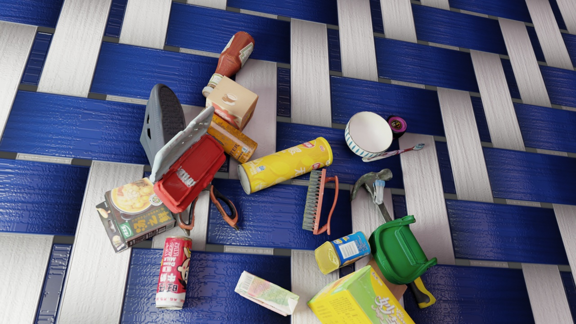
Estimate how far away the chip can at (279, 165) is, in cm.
94.0
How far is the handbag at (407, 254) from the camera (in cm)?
88.1
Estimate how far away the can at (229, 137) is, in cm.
92.9
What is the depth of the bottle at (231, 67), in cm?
102.6
